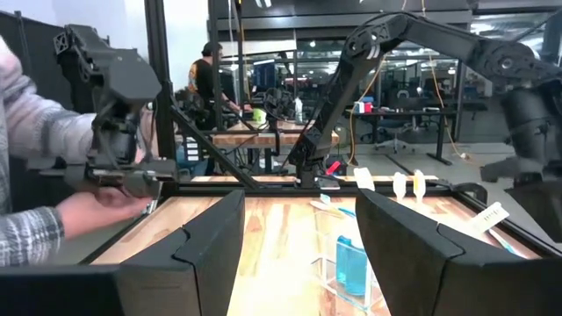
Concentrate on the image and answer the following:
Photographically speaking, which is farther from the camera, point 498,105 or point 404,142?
point 404,142

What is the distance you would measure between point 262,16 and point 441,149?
310.8 centimetres

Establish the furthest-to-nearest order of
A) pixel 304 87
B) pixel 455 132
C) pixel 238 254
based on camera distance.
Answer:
pixel 455 132 → pixel 304 87 → pixel 238 254

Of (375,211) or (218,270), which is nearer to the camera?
(218,270)

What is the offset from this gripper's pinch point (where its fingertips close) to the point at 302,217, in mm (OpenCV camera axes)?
(40, 112, 509)

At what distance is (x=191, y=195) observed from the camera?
0.76m

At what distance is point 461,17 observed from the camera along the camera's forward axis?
3744 millimetres

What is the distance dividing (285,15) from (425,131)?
2.67 metres

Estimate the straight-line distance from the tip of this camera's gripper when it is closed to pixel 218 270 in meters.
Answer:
0.04

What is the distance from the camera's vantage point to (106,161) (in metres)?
0.31

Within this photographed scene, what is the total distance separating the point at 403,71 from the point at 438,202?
378.2 cm

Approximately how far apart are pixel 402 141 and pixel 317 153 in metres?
4.13

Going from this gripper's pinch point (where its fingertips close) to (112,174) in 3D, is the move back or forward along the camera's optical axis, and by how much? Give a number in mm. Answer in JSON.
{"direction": "forward", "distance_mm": 204}

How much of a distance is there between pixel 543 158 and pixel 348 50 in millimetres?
363

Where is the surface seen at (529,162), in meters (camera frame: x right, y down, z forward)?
(0.297, 0.007, 0.335)

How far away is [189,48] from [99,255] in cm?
339.2

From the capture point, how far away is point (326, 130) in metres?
0.69

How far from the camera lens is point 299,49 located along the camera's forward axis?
3731 millimetres

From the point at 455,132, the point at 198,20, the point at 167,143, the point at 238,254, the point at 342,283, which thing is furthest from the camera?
the point at 455,132

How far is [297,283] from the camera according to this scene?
15.96 inches

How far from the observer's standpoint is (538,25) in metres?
3.71

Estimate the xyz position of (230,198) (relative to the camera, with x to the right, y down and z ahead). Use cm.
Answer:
(-1.6, 1.4, 9.7)

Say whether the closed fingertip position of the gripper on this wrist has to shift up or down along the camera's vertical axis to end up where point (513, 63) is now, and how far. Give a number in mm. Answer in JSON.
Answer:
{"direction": "up", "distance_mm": 146}

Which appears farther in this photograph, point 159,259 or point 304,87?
point 304,87

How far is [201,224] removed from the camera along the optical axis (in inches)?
3.01

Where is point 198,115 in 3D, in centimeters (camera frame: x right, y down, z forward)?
(-56.8, -29.4, 203.4)

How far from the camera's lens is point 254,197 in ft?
2.43
